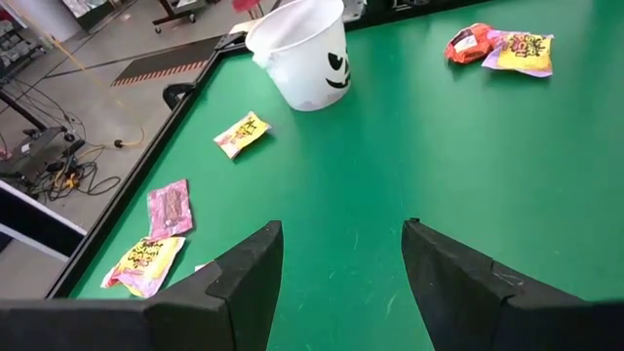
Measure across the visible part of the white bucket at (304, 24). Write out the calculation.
Physical size ≈ 12.7 cm
Edge pixels: (254, 59), (345, 52)
Size in pixels = √((345 − 254)² + (59 − 52)²) = 91 px
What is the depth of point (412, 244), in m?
0.097
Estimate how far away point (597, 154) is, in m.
0.300
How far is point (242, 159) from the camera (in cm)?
46.8
